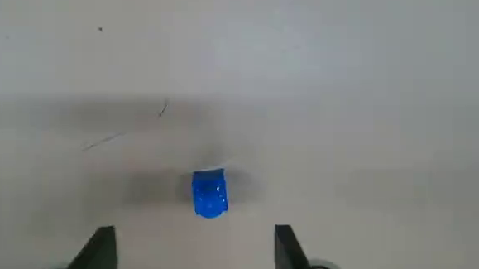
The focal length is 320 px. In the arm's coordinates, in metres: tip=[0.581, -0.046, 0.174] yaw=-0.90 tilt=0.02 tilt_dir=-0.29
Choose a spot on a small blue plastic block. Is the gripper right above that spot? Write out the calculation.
Small blue plastic block: pixel (209, 192)
Spot straight below the gripper: (204, 156)
Gap right in the picture ≈ 0.005 m
Gap up in the picture ≈ -0.018 m
Picture right, in the arm's axes = (cos(yaw), sin(yaw)) = (cos(-0.90), sin(-0.90)) = (0.622, -0.783)
Picture up, in the arm's axes = (-sin(yaw), cos(yaw)) = (0.783, 0.622)
Move = gap right × picture right + gap up × picture up = 0.005 × (0.622, -0.783) + (-0.018) × (0.783, 0.622) = (-0.011, -0.015) m
New position = tip + move = (0.581, -0.046) + (-0.011, -0.015) = (0.570, -0.061) m
Length of the move = √((-0.011)² + (-0.015)²) = 0.019 m
Lined up (within 0.02 m)? 0.019 < 0.02, so yes
